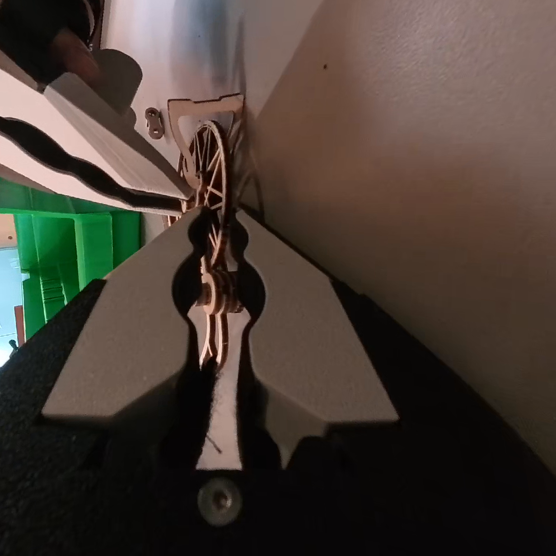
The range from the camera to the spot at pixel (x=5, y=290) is 130.5 inches.
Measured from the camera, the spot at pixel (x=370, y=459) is 2.5 inches away.
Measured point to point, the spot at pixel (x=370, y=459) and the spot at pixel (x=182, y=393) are 1.3 inches apart.
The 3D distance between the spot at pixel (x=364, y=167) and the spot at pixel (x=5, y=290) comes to 168.6 inches.
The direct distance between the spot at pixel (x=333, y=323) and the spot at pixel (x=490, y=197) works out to 1.6 inches.
